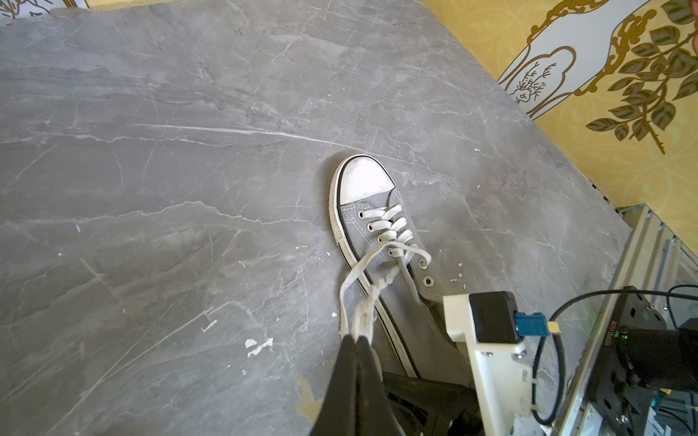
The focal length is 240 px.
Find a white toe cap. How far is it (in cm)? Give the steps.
Location: (366, 180)
Edges: (355, 157), (367, 196)
Span in pixels = sqrt((367 - 355)^2 + (196 - 157)^2) = 41 px
Actual span: about 4.6 cm
Distance = focal length * actual span / span in pixels = 240 * 4.6 / 41 = 26.9 cm
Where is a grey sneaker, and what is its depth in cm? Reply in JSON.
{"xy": [376, 238], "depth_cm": 25.6}
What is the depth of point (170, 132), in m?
0.277
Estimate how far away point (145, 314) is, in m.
0.212
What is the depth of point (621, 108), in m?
0.446
